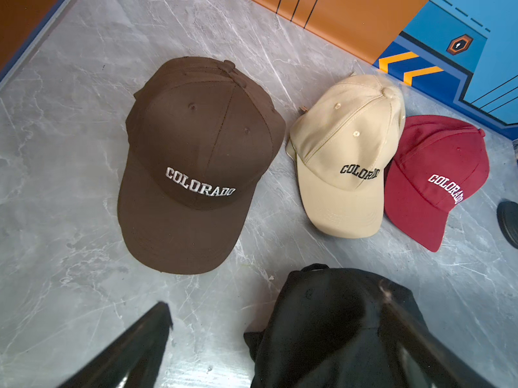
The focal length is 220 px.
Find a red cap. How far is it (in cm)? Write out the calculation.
Location: (437, 173)
Endpoints: (415, 240), (456, 119)
Size in the image = sqrt((456 - 415)^2 + (240 - 119)^2) = 128 px
Physical size: about 23.7 cm
Distance = focal length * physical size / size in the image = 220 * 23.7 / 128 = 40.7 cm
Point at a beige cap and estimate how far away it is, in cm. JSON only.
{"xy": [343, 143], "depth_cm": 32.1}
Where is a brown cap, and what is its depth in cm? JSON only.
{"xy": [207, 125], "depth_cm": 21.6}
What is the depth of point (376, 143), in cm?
31.1
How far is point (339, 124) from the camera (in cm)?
30.8
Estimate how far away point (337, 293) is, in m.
0.224
